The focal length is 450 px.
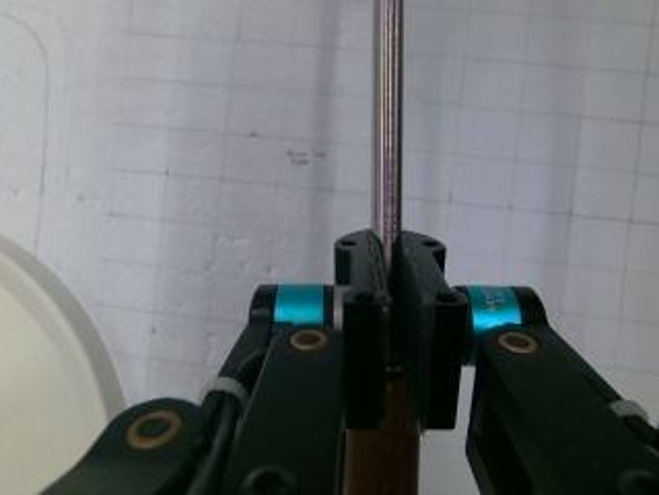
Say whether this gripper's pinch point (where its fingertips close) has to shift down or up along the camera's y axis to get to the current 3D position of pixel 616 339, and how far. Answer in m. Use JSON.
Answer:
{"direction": "down", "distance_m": 0.029}

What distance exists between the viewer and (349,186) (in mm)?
182

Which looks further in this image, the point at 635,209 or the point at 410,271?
the point at 635,209

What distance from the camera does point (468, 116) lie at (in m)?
0.177

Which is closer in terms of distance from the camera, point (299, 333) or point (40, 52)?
point (299, 333)

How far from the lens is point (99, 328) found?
0.193 meters

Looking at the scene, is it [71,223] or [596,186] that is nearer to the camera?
[596,186]

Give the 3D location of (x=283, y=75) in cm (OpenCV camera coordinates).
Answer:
(-1.9, -7.1, 18.4)

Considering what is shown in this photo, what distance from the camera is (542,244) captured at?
17.5 centimetres

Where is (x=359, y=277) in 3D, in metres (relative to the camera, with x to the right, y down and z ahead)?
(0.005, 0.005, 0.081)

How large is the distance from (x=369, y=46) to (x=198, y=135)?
3.12 inches

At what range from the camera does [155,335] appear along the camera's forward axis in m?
0.191

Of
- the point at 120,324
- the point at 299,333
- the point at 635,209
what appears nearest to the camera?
the point at 299,333

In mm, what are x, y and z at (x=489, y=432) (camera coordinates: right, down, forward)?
(24, 27, 65)

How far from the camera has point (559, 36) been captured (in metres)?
0.174

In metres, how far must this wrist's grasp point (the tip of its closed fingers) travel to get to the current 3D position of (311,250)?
0.074

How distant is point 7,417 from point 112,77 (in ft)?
0.485

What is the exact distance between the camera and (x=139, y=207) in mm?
191

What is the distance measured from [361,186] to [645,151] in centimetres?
11.3

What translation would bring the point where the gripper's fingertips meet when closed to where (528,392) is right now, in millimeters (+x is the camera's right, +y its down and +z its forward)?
(13, 12, -56)

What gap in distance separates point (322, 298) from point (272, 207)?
113 mm

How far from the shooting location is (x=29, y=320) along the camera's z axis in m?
0.185

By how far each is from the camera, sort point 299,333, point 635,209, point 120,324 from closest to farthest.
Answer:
point 299,333, point 635,209, point 120,324

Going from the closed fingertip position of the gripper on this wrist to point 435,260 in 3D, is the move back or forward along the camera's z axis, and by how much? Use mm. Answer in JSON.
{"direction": "back", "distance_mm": 27}

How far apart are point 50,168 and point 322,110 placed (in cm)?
12.0

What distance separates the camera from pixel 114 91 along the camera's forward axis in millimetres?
191

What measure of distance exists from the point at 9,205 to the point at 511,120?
0.215 metres
